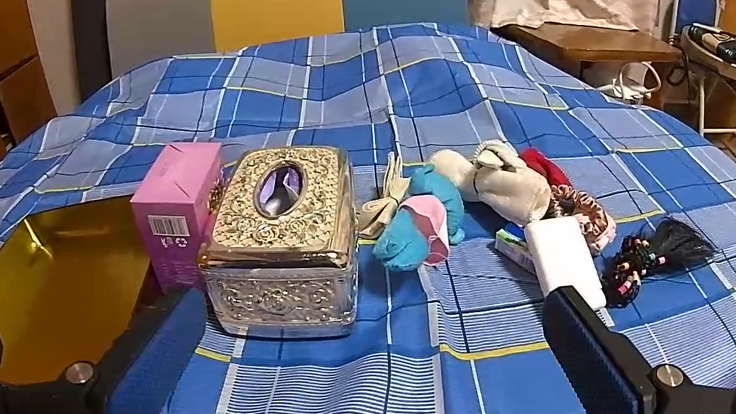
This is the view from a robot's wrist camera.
the gold box located at (280, 266) aperture needed (centimeters):
11
the gold box located at (280, 266) observed depth (centimeters):
28
the pink box located at (171, 201) z distance from camera (centimeters):
29
